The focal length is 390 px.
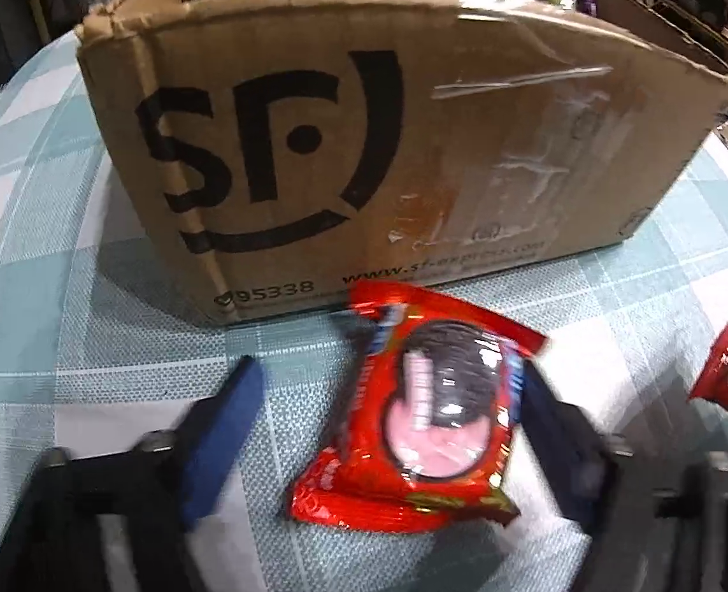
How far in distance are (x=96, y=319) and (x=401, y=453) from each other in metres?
0.15

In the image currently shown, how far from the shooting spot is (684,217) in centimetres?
20.9

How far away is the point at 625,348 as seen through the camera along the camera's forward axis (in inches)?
6.27

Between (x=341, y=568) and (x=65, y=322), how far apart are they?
161mm

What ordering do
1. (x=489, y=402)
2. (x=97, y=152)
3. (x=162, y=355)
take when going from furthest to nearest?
(x=97, y=152), (x=162, y=355), (x=489, y=402)

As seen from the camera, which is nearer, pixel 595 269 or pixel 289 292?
pixel 289 292

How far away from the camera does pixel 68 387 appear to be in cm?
13.5

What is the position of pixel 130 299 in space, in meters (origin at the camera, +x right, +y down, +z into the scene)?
(-0.108, 0.004, 0.158)

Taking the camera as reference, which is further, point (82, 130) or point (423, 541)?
point (82, 130)

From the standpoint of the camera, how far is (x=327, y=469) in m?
0.11

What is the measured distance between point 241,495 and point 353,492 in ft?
0.15

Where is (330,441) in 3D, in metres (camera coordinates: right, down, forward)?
(-0.012, 0.053, 0.135)

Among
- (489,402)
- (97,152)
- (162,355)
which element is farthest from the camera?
(97,152)

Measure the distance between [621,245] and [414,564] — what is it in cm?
19.4

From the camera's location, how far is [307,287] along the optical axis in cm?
14.0

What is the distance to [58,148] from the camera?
206 mm

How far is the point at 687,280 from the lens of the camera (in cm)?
18.2

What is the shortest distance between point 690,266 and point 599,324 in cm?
10.4

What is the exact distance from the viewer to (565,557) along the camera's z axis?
0.12 m

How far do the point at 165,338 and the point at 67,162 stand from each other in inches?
6.49

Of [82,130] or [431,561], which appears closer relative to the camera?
[431,561]

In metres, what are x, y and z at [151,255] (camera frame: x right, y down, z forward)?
(-0.104, -0.017, 0.170)

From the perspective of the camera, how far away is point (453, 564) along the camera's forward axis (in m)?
0.12
